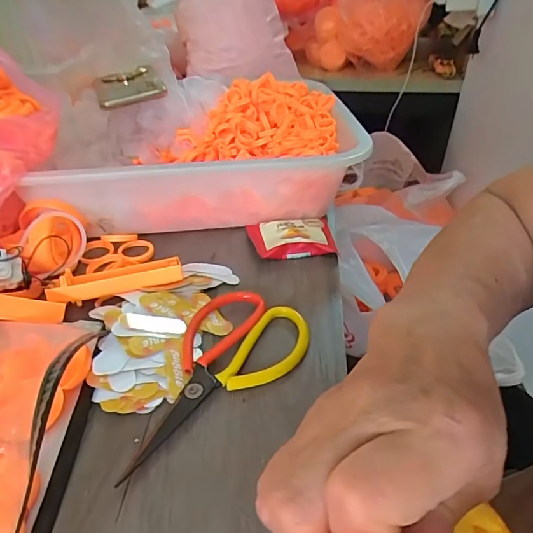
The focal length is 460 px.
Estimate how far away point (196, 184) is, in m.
0.469
